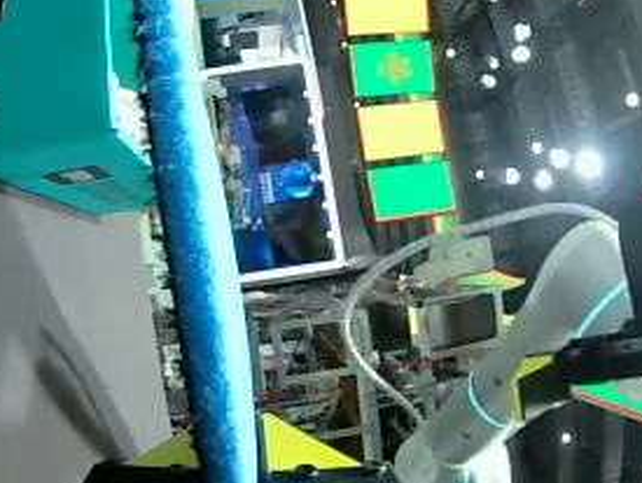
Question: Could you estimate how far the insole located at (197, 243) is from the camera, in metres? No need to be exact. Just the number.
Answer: 0.06

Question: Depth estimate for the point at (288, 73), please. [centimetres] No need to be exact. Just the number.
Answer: 646

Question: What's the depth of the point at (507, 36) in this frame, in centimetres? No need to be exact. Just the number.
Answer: 614

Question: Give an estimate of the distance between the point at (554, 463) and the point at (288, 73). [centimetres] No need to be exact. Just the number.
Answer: 643

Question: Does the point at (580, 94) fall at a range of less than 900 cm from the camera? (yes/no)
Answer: yes

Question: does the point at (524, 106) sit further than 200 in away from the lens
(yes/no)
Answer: yes

